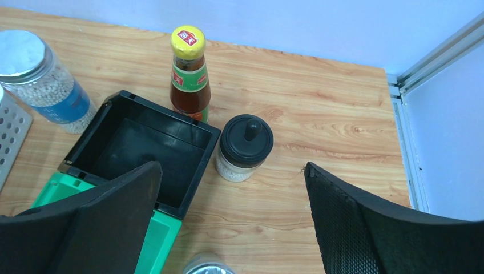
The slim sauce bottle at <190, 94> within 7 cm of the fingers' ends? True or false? false
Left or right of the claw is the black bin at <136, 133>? left
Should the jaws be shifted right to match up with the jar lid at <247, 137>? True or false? true
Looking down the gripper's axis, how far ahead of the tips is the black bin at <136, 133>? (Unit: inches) about 6 in
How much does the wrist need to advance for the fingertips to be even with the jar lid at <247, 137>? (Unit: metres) about 0.10 m
